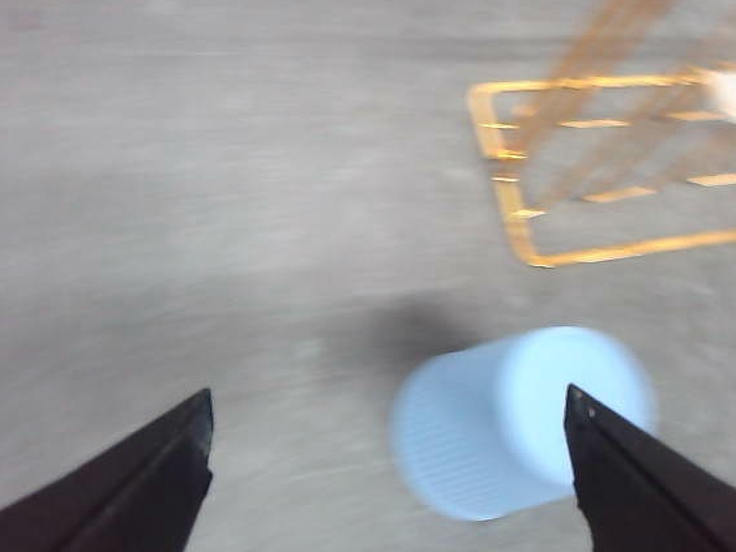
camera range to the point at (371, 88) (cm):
38.2
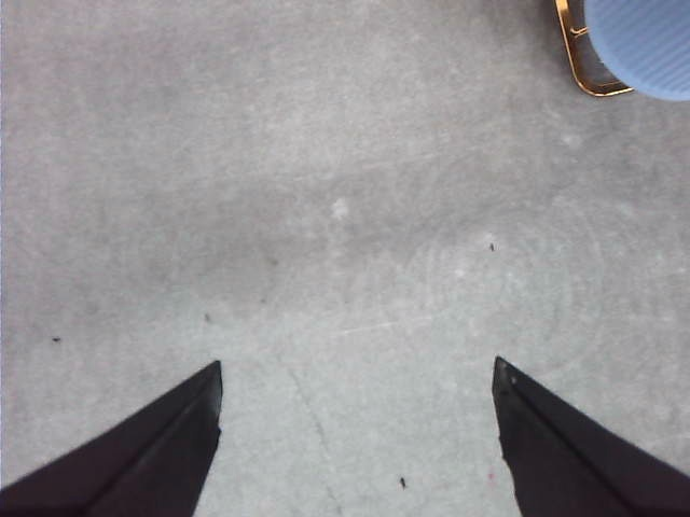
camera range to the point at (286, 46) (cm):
25.7
